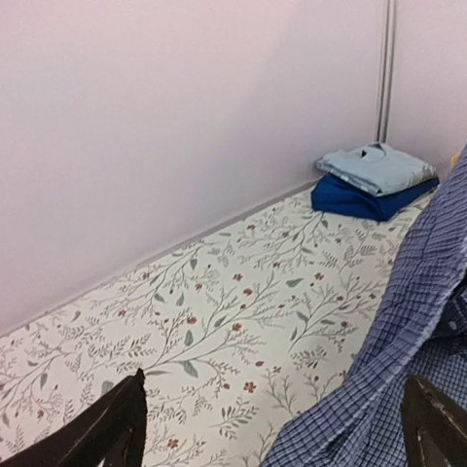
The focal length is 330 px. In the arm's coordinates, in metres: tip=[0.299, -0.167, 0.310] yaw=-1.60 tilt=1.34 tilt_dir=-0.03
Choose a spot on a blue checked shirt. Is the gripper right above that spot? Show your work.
Blue checked shirt: at (456, 257)
Going straight down, the gripper lands: below the image
Gap right in the image: about 0.165 m
Gap up in the image: about 0.154 m
Image right, in the arm's axes = (cos(yaw), sin(yaw)) = (cos(-1.60), sin(-1.60)) = (-0.029, -1.000)
Image up, in the arm's axes = (-sin(yaw), cos(yaw)) = (1.000, -0.029)
Move = gap right * image right + gap up * image up = 0.165 * (-0.029, -1.000) + 0.154 * (1.000, -0.029) = (0.149, -0.169) m
Target = tip + move = (0.299, -0.167) + (0.149, -0.169) = (0.448, -0.336) m
Distance to move = sqrt(0.149^2 + (-0.169)^2) = 0.225 m
Lined up (within 0.02 m)? 0.225 >= 0.02, so no
